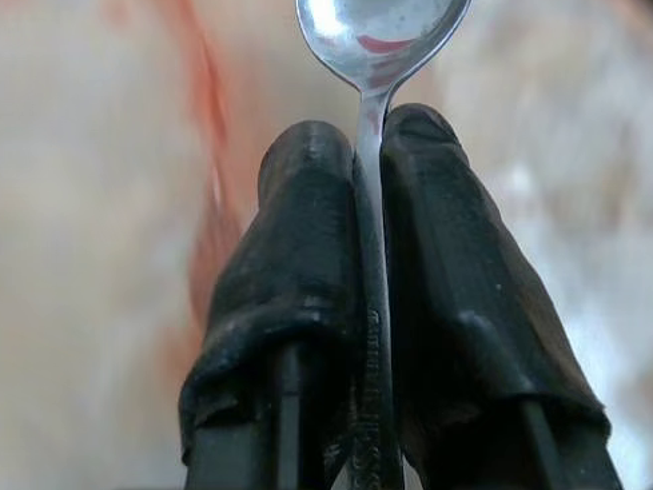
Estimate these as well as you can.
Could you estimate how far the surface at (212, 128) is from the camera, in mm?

147 mm

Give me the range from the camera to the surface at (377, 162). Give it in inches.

3 in

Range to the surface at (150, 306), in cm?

12 cm

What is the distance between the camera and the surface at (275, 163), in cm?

8 cm

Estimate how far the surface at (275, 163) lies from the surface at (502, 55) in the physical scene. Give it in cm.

11 cm

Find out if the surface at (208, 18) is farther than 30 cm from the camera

no

